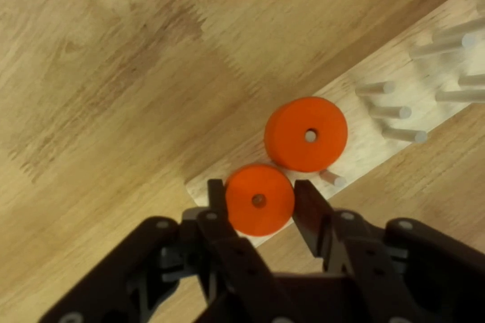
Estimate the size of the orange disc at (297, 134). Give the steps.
True size ~ 3.9 cm
Edges: (264, 134), (347, 134)
Size in pixels = 347 - 264 = 83 px
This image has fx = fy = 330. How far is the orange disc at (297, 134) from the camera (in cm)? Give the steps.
Distance from the camera = focal length * true size / size in pixels = 330 * 3.9 / 83 = 15.5 cm
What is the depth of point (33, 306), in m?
0.205
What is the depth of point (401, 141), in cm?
19.0
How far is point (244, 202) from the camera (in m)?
0.158
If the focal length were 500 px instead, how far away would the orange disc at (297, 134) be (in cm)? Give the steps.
Distance from the camera = focal length * true size / size in pixels = 500 * 3.9 / 83 = 23.5 cm
